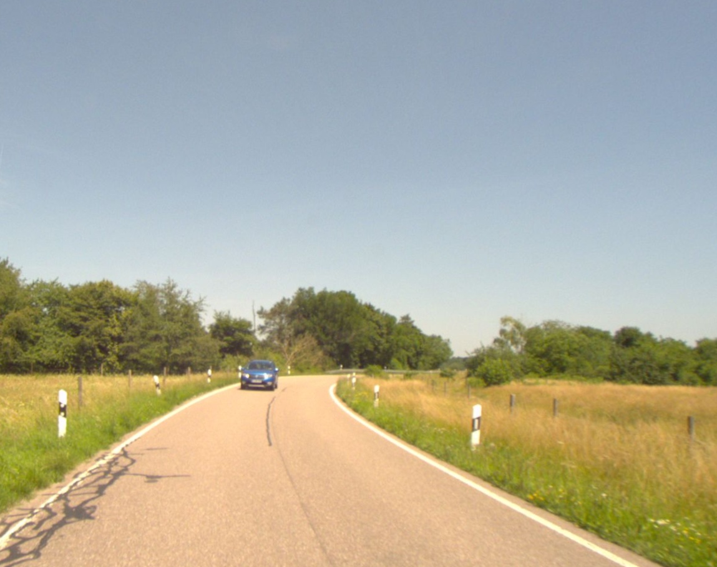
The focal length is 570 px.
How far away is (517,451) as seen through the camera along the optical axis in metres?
13.3

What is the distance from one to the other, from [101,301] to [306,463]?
50490 mm

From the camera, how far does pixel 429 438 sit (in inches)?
482

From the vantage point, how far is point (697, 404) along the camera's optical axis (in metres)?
35.1

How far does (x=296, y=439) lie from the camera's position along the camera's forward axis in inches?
455

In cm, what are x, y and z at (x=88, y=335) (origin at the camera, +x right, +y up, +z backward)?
(-2489, -434, -4821)

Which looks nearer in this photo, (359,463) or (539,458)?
(359,463)

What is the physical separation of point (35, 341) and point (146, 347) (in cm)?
1070

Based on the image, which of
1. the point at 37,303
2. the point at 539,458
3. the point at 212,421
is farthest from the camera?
the point at 37,303

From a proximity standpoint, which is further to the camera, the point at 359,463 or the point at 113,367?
the point at 113,367

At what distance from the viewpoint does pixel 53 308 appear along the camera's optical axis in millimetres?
50354

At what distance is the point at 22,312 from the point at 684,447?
153 feet

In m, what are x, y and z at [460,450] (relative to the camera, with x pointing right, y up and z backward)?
(1.68, -2.99, -10.71)

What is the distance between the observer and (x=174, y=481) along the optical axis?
7118 millimetres

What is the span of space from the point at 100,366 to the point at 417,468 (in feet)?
157

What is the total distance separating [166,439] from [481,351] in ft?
245

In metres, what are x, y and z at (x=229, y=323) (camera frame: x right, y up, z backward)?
(-15.25, -4.42, -65.24)

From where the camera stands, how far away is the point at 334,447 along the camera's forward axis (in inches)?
439

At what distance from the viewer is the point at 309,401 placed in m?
23.2

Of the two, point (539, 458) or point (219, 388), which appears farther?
point (219, 388)

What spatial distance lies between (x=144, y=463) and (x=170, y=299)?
52067 mm

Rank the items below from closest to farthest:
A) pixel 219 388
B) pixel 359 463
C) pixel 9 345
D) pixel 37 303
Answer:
pixel 359 463, pixel 219 388, pixel 9 345, pixel 37 303

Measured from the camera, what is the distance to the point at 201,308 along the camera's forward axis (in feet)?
191
